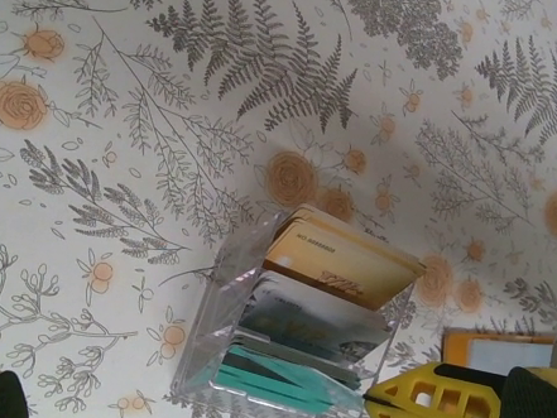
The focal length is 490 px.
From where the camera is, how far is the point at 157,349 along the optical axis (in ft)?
0.95

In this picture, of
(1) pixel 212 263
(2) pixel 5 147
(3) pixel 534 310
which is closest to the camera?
(2) pixel 5 147

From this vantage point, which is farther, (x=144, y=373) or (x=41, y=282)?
(x=144, y=373)

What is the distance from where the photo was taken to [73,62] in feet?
0.92

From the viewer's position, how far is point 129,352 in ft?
0.93

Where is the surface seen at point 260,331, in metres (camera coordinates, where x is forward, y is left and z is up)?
(0.285, 0.011, -0.071)

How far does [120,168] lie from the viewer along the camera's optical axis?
0.950ft

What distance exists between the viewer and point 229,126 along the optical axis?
0.33 m

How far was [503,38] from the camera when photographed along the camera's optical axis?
0.46 metres

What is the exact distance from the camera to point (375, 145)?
0.38 metres

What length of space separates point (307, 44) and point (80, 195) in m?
0.19

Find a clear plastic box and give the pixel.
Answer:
(221, 294)

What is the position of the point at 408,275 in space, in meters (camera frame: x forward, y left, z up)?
(0.291, -0.076, -0.039)

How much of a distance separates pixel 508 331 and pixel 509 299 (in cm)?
2.7

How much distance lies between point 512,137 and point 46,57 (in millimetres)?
390

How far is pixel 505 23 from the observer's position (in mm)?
465

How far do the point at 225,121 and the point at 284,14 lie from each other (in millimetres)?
95

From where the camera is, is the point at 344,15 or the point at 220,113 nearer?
the point at 220,113

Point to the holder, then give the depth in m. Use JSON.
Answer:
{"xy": [495, 354], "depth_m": 0.409}
